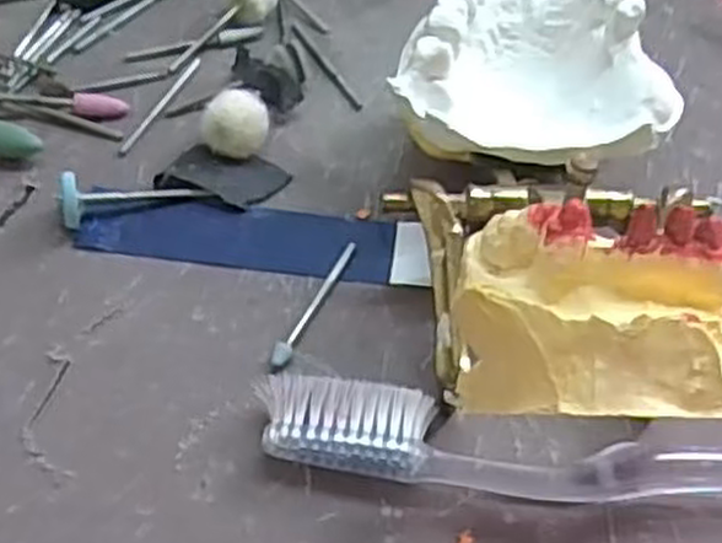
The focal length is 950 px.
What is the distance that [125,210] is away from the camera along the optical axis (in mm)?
254

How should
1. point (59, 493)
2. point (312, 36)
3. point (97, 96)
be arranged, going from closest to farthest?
1. point (59, 493)
2. point (97, 96)
3. point (312, 36)

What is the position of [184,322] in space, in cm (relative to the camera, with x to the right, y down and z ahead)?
(-4.4, 1.3, 23.5)

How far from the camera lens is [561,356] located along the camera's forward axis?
154 mm

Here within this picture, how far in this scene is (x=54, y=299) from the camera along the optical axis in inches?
9.34

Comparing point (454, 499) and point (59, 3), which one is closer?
point (454, 499)

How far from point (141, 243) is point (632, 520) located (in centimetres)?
14.0

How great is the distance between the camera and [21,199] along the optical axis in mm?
257

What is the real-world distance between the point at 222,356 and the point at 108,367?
2.8 centimetres

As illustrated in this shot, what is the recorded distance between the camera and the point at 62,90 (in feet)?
0.913

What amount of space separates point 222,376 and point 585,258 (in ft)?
0.335

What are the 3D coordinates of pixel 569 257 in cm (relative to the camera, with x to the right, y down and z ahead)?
(3.4, -0.2, 15.7)

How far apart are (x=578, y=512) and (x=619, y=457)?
1.5 cm

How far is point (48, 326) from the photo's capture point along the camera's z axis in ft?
0.762

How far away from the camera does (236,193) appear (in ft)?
0.843

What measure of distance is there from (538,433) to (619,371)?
0.247 ft

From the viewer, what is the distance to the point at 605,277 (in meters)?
0.157

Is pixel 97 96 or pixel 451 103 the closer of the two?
pixel 451 103

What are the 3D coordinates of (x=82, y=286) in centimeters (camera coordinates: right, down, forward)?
(-7.1, 0.4, 24.0)

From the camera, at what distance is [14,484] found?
20.6cm

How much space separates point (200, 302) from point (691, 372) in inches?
5.07

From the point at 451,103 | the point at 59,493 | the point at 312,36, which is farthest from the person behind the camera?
the point at 312,36

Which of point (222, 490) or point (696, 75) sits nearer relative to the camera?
point (222, 490)
